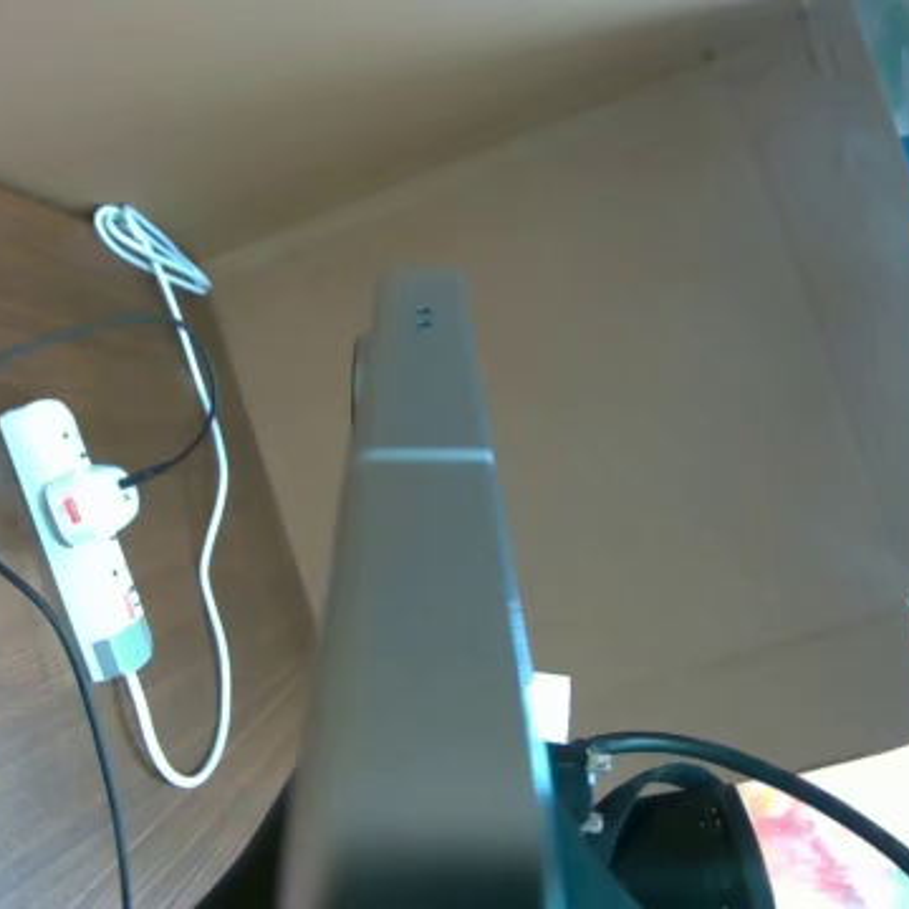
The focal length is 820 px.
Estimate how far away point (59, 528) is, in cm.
55.2
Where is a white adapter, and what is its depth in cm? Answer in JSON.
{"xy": [82, 506], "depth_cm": 54.3}
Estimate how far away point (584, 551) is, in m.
0.903
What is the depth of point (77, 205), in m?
0.737
